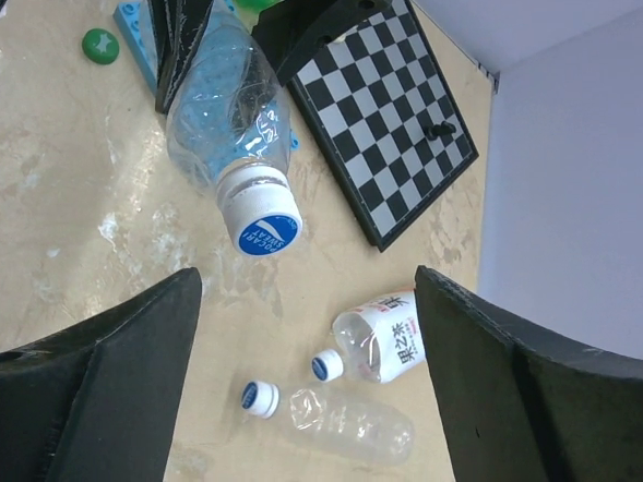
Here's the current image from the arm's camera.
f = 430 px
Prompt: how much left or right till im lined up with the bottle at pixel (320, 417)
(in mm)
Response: Right: 10mm

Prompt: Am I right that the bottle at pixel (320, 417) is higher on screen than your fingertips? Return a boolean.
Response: False

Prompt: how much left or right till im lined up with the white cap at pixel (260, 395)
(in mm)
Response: Left: 45mm

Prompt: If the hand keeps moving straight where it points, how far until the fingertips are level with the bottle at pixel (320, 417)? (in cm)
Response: About 4.0cm

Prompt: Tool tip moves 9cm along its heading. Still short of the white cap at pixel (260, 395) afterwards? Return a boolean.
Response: False

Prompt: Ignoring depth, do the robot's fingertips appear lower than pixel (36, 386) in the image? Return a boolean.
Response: False

